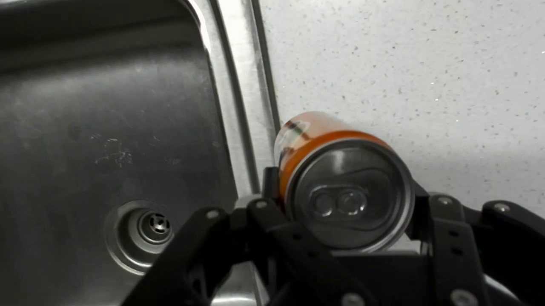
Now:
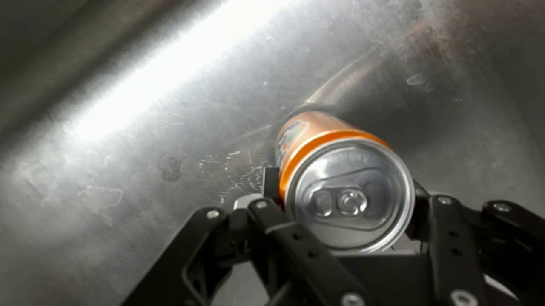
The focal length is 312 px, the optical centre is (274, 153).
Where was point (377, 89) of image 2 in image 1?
[192, 130]
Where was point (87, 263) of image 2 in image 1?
out of view
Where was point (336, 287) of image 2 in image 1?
on the gripper
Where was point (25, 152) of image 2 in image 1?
out of view
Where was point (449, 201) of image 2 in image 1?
on the gripper
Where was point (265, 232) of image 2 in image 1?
on the gripper
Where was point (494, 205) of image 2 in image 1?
on the gripper
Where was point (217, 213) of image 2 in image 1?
on the gripper
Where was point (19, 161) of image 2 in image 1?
out of view
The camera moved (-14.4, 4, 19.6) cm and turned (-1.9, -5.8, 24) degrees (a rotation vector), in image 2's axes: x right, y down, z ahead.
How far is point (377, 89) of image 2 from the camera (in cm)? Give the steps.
Match in image 1: (192, 130)
Lens distortion: small
With the camera's turn undone = (192, 130) rotated by (1.9, 5.8, -24) degrees = (220, 149)
Shift in x = 220 − 377 = -157 px
Pixels from centre = 220 − 274 = -54 px
Depth = (focal length × move right − pixels from centre × move ahead) / shift = (312 × (-14.4) − (-54) × 19.6) / (-157) = (-4492.8 − (-1058.4)) / (-157) = -3434.4 / (-157) = 21.9 cm
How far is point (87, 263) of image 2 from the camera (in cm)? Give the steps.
Match in image 1: out of view, so can't triangulate
Estimated depth ≈ 25.6 cm
